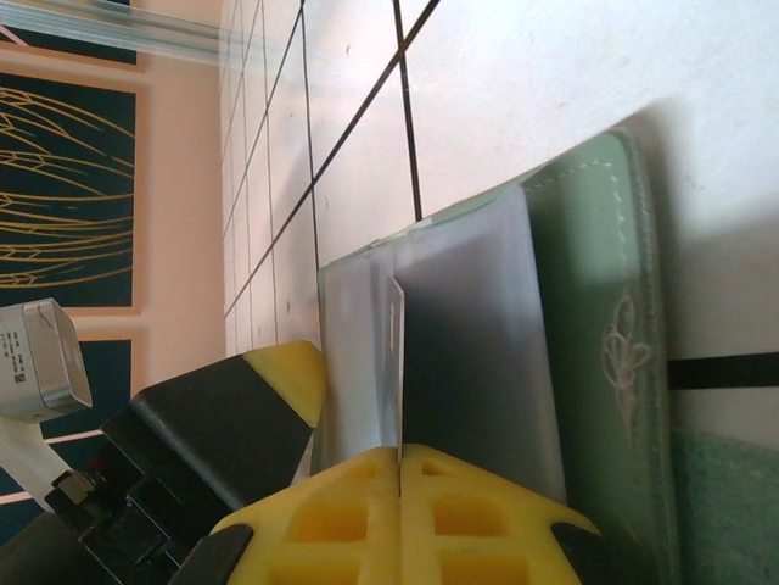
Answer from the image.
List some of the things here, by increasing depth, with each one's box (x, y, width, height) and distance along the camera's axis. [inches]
1. green mat: [672, 430, 107, 155]; 2.3 in
2. dark green framed picture: [0, 68, 145, 245]; 24.5 in
3. dark green framed picture: [0, 0, 139, 68]; 25.1 in

